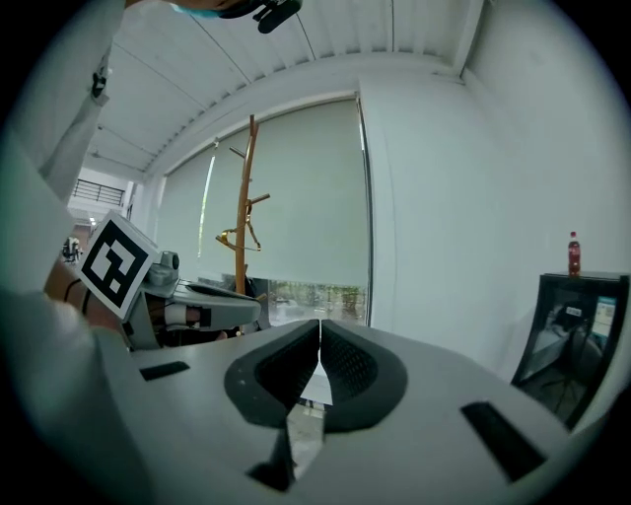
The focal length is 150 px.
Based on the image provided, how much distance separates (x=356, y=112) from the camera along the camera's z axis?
3.359ft

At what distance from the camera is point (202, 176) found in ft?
5.129

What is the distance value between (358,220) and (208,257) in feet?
5.072

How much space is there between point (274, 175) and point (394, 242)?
1.104 m

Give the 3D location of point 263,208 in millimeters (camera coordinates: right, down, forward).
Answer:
(-468, -343, 1203)

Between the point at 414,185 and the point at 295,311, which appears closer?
the point at 414,185

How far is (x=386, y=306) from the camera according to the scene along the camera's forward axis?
70.1 centimetres

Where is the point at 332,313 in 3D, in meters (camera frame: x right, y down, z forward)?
(0.116, 0.532, 1.171)

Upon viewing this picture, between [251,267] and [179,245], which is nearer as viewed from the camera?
[251,267]

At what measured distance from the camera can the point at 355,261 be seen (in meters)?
0.965

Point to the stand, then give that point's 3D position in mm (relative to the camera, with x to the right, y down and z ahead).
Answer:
[245, 207], at (-282, -158, 525)

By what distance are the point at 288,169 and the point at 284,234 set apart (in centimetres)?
56.6

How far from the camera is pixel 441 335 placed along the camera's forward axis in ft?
1.963

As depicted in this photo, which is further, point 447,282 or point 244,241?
point 447,282

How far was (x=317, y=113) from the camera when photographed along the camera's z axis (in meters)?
1.130

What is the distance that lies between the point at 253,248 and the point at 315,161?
0.879 metres

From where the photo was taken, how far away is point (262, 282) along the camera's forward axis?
4.150 feet

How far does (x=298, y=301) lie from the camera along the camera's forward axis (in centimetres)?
126.8
